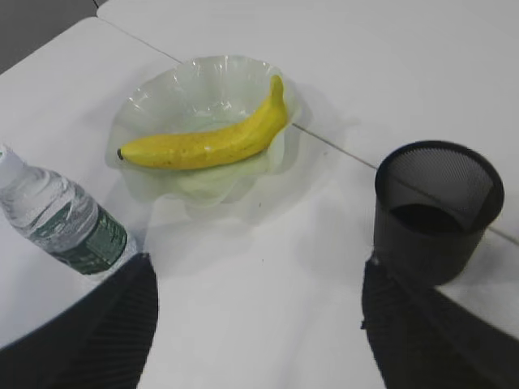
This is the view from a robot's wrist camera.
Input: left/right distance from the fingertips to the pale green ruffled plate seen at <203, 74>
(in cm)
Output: 6.2 to the left
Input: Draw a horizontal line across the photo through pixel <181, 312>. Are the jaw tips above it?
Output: Yes.
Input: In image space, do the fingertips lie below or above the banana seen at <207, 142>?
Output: Below.
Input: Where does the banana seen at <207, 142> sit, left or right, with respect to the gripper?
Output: left
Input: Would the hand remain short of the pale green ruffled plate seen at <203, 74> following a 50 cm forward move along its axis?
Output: No.
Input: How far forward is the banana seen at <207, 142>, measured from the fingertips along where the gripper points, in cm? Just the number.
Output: 31.9
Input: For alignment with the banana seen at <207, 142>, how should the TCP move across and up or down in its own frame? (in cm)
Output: 5.0 to the left / 7.2 down
